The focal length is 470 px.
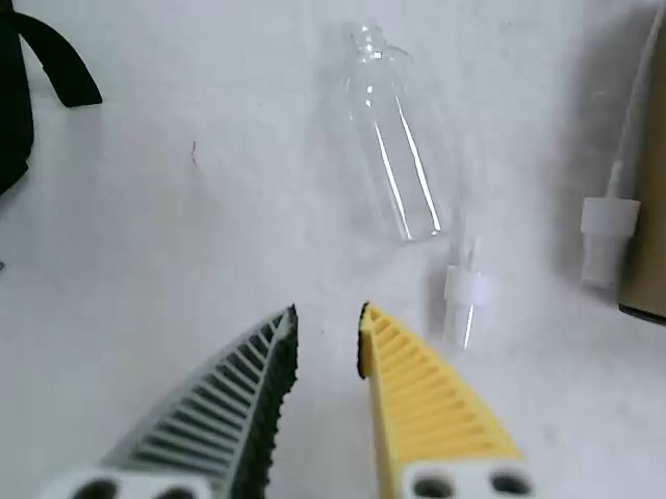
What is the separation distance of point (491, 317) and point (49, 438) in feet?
0.88

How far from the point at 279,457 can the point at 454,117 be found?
20.5 cm

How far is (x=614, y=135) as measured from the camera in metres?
0.23

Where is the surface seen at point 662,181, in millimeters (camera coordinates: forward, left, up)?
(198, -139, 30)

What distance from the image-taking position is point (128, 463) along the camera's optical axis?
0.08m

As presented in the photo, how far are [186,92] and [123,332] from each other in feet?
0.48

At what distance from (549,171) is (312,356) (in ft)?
0.51

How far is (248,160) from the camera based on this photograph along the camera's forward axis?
268 mm

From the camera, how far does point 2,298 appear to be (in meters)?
0.29

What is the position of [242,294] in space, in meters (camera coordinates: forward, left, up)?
(0.264, 0.051, -0.024)

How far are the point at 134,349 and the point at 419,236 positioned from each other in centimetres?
17.7

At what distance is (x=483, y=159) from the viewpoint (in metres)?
0.24

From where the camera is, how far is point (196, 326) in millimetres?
269

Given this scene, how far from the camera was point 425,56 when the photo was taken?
0.25 m

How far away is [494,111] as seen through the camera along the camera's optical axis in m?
0.24

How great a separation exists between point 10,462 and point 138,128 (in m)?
0.22

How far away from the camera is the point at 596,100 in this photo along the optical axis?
0.768 ft

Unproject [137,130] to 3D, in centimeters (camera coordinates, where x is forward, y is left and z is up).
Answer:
(28.3, 11.7, 7.3)
